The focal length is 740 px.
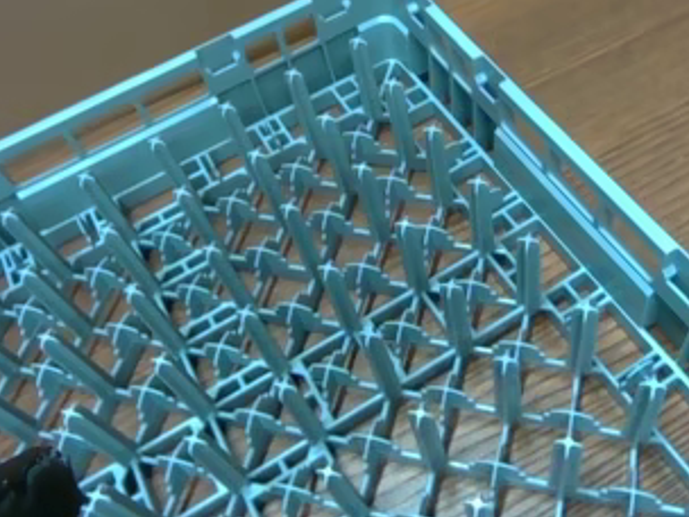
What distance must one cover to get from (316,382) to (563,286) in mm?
173

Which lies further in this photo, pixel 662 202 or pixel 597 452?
pixel 662 202

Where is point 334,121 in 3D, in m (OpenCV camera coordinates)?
(-0.006, -0.106, 0.564)

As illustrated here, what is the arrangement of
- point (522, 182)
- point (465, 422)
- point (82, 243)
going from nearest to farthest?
point (465, 422)
point (522, 182)
point (82, 243)

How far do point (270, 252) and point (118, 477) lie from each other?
0.17 metres

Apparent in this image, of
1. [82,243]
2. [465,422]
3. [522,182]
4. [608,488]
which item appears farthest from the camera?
[82,243]

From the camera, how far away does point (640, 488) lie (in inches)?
16.10

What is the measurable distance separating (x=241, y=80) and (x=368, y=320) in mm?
215

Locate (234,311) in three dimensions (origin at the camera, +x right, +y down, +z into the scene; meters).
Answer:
(-0.074, 0.036, 0.520)

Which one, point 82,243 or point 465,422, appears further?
point 82,243

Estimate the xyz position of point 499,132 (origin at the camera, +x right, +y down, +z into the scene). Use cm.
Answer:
(10.9, -8.8, 50.0)

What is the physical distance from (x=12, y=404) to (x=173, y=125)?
0.727 feet

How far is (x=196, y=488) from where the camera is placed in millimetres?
463

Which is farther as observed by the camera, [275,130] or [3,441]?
[275,130]

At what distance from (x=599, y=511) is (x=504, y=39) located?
0.40 metres

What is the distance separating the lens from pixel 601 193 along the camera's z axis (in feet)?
1.35

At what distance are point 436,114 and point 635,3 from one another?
0.22 meters

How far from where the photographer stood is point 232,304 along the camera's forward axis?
0.52 m

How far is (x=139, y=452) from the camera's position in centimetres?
47.8

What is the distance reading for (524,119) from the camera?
1.499 feet

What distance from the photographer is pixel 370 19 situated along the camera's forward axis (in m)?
0.58

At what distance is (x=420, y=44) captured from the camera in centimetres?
56.0

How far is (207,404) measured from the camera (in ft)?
1.58
